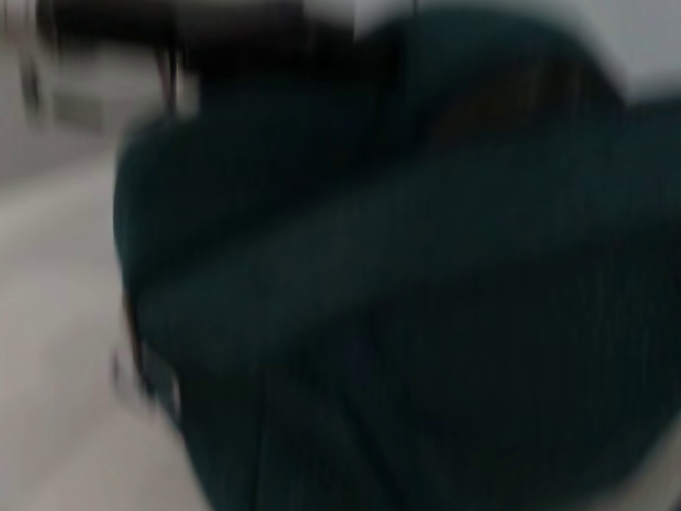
What's the difference between how far the surface at (63, 163) is and how far the surface at (76, 314) is from the camera in centimetres? A rough figure will do.

91

What's the difference between how far the surface at (40, 256) is and how far the surface at (141, 420) is from the camera in centimetres? A rough figure will do.

18

What's the difference between how far the surface at (27, 356) is and how far the surface at (104, 500) is from the camera in centimetres? A rough figure will do.

11

Looking at this photo, what's the depth of the surface at (675, 43) in centimetres? A rough figure will do.

49

Based on this photo, what's the distance between the surface at (141, 420) and the surface at (675, 43) in centimetres? A rough figure will do.

40

Next, the distance between the surface at (76, 314) and the surface at (63, 163). [centimetres] A rough figure will do.

99

The surface at (40, 256) is how far from the surface at (104, 500) in centimetres? A rough figure will do.

28

